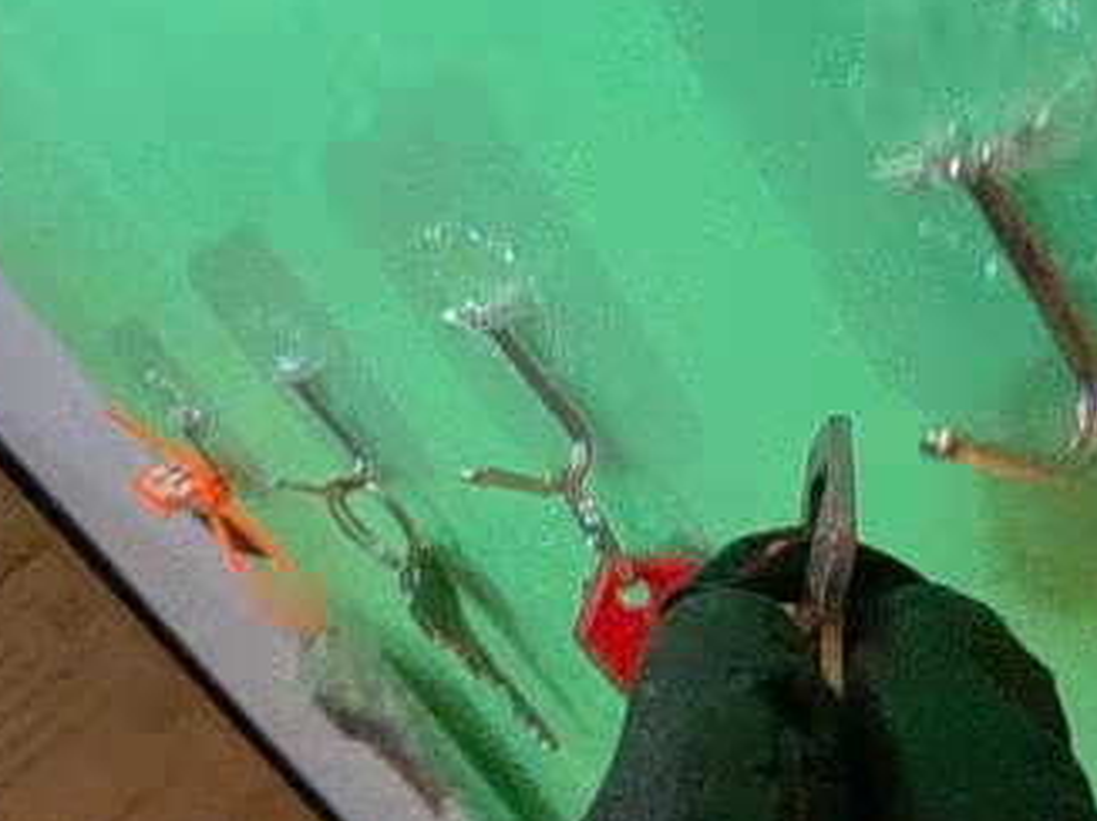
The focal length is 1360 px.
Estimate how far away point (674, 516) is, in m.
0.18
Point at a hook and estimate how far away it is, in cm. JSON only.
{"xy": [482, 317], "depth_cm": 18.1}
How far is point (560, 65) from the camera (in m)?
0.13
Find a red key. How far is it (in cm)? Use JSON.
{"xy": [624, 600], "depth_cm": 18.6}
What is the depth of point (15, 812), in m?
0.76
